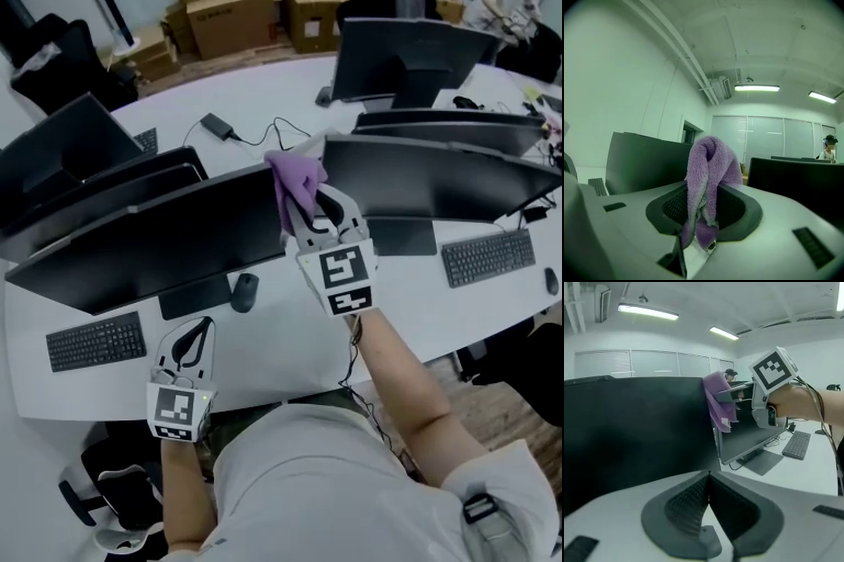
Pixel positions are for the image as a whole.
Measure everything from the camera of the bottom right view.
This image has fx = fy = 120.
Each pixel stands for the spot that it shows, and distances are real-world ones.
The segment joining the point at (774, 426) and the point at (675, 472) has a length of 24.0 cm.
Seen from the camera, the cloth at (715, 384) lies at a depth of 30.2 cm.
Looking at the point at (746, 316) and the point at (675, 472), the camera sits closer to the point at (675, 472).
